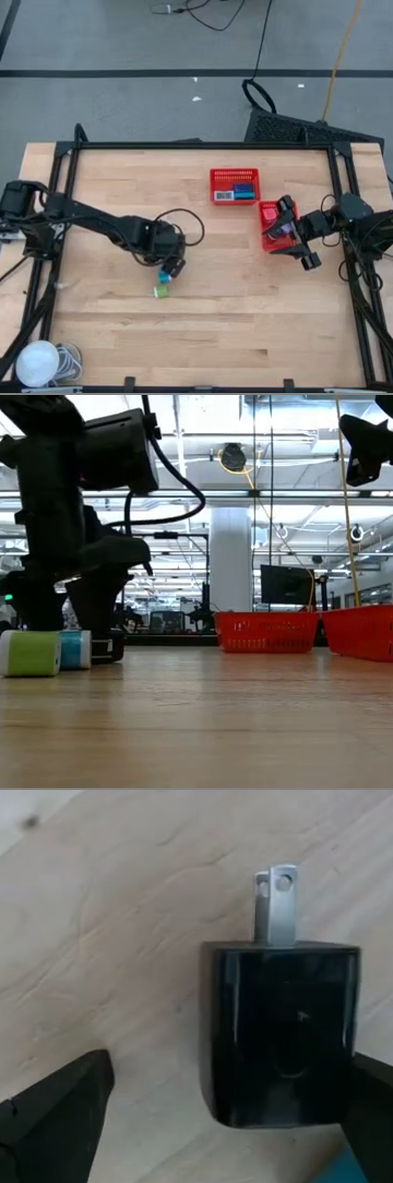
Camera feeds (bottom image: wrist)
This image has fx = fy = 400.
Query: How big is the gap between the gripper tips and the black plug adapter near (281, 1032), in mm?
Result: about 31 mm
